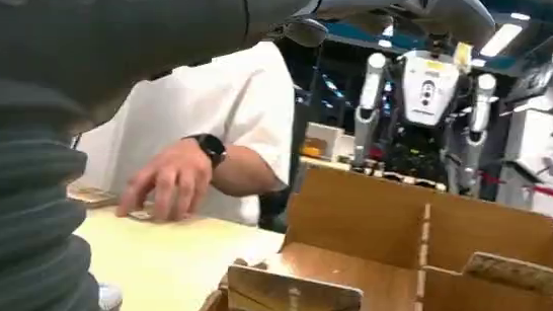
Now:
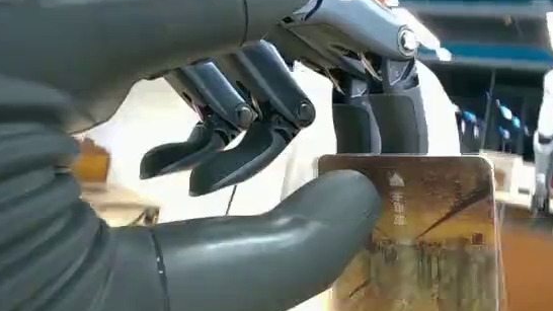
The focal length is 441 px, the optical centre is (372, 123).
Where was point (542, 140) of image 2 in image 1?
[363, 114]
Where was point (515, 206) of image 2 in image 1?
[336, 169]
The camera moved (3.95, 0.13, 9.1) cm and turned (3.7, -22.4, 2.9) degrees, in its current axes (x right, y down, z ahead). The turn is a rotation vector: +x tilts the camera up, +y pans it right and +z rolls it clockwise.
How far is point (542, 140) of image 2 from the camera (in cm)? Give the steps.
Same point in image 1: (363, 114)
Lens distortion: small
Corrected for the turn = (363, 114) rotated by (-3.7, 22.4, -2.9) degrees = (544, 139)
Shift in x = 544 - 542 = 2 px, too small to triangulate
Estimated depth ≈ 179.3 cm
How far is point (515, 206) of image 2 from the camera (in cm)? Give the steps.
Same point in image 1: (336, 169)
Lens distortion: small
Corrected for the turn = (336, 169) rotated by (-3.7, 22.4, -2.9) degrees = (517, 199)
Shift in y = 199 - 206 = -7 px, too small to triangulate
Estimated depth ≈ 234.2 cm
